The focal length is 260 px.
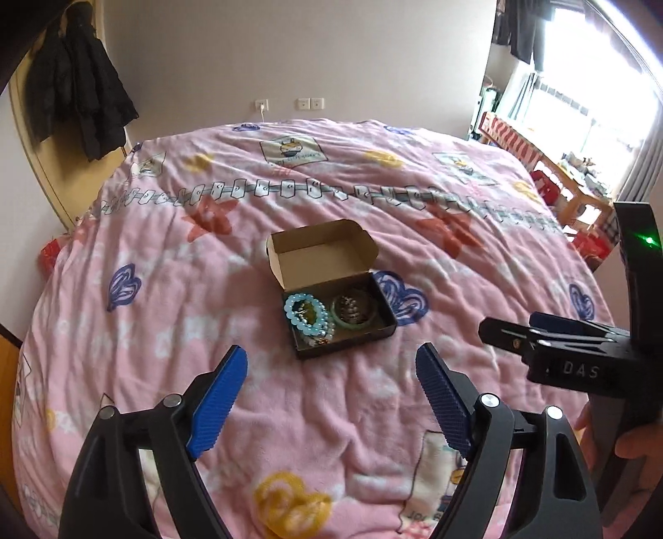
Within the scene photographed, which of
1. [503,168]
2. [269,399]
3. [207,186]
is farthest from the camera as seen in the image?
[503,168]

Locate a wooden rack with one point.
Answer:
(550, 166)

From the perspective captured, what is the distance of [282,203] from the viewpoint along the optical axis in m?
0.537

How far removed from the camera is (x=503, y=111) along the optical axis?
1.657 meters

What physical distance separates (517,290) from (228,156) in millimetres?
848

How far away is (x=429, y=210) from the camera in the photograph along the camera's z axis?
0.543 metres

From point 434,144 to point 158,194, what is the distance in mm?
917

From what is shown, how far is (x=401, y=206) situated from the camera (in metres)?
0.544

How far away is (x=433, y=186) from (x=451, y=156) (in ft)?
0.947

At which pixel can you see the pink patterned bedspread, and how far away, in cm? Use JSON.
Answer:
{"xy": [165, 331], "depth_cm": 35.5}

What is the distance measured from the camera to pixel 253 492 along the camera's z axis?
0.230m

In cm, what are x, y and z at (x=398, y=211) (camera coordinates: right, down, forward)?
(15.2, -16.2, 53.4)

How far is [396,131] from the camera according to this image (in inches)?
30.95

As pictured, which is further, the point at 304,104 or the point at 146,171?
the point at 304,104

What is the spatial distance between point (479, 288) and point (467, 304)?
5.7cm

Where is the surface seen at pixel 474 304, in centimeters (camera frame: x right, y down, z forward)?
(26.0, 3.5, 40.7)

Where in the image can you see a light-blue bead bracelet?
(306, 311)

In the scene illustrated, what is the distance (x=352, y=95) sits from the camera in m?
1.384

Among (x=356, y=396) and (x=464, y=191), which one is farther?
(x=464, y=191)

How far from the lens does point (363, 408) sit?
32.1 centimetres

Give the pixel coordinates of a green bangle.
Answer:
(355, 318)

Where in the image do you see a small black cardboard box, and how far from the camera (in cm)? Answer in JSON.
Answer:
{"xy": [382, 329], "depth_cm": 35.0}
